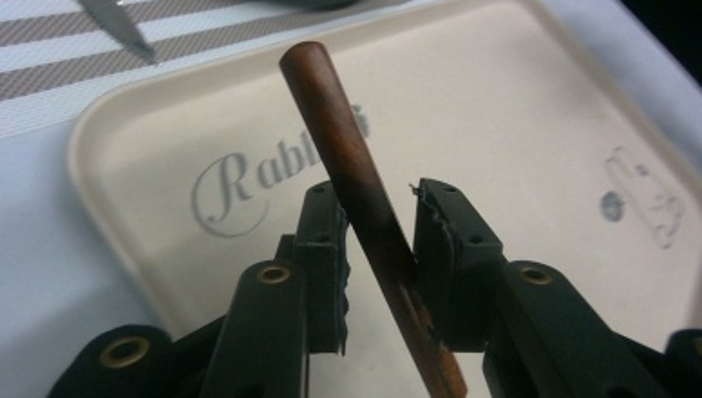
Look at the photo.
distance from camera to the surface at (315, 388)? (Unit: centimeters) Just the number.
13.6
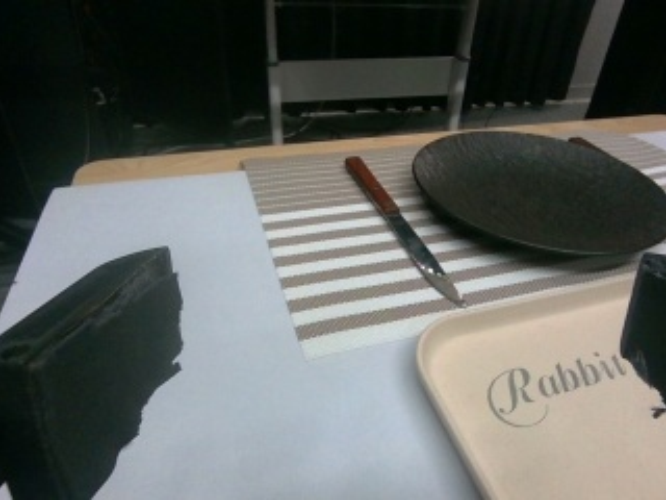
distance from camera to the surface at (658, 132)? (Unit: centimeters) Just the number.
53.5
